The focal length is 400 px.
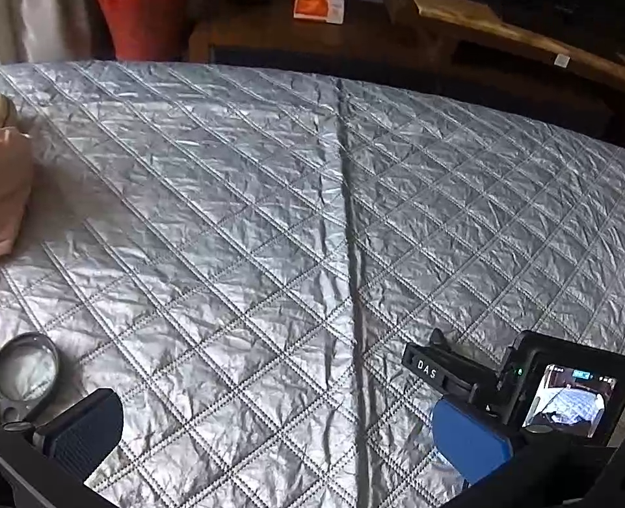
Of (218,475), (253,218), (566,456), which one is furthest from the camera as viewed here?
(253,218)

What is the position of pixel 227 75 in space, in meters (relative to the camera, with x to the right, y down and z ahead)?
(-0.109, -0.239, 0.566)

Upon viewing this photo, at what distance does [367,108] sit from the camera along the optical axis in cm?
55.7

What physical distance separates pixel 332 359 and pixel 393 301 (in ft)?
0.26

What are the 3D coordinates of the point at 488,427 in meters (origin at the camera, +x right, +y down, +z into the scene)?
(0.044, 0.042, 0.101)

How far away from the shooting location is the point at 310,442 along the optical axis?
302mm

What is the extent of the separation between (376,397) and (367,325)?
2.44 inches

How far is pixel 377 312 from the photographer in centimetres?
37.8

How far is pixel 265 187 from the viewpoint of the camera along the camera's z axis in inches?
17.56

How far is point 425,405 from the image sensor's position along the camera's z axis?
1.091 feet

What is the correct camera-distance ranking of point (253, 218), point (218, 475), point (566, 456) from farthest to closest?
1. point (253, 218)
2. point (218, 475)
3. point (566, 456)

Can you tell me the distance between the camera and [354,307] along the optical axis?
37.6 cm

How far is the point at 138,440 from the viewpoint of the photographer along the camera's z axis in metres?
0.28

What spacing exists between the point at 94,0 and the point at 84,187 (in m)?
0.72

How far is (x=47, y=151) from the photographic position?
1.447ft

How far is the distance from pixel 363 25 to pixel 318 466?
0.97 metres

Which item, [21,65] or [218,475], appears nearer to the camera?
[218,475]

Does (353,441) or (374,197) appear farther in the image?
(374,197)

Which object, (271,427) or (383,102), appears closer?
(271,427)

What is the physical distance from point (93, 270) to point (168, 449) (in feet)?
0.55

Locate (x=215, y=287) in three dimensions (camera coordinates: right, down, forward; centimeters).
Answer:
(-8.0, 2.7, 36.9)

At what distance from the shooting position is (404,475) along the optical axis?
11.67 inches

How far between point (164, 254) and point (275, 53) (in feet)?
2.12
